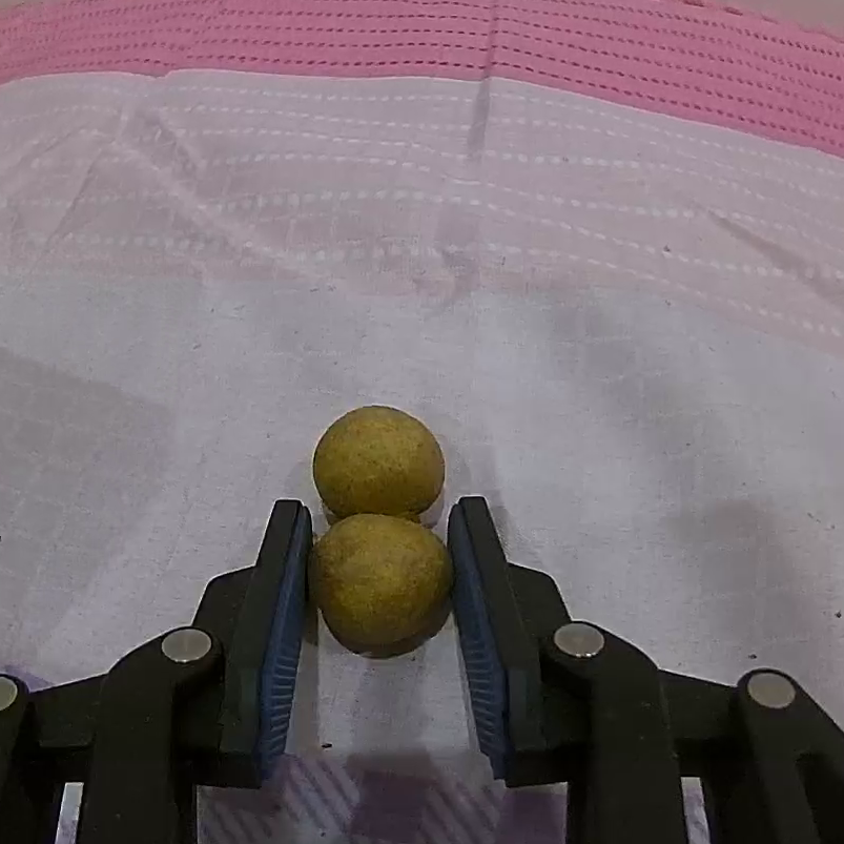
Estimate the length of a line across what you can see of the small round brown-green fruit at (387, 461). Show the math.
Actual size ≈ 2.5 cm
Edges: (312, 463), (443, 461)
Apparent size = √((443 - 312)² + (463 - 461)²) = 131 px
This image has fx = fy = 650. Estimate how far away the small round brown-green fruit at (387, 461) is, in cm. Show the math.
Distance = focal length × actual size / apparent size = 650 × 2.5 / 131 = 12.4 cm
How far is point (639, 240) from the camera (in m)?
0.181
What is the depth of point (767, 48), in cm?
28.0
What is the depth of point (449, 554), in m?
0.111
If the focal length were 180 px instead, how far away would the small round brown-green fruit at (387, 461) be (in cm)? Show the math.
Distance = focal length × actual size / apparent size = 180 × 2.5 / 131 = 3.4 cm
